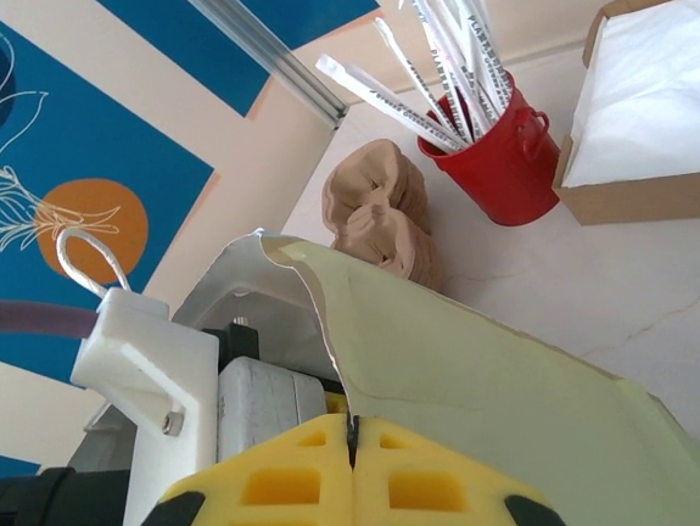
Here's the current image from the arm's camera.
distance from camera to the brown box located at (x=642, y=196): 350 mm
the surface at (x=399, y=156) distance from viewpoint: 502 mm
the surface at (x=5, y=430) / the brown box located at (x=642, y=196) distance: 840 mm
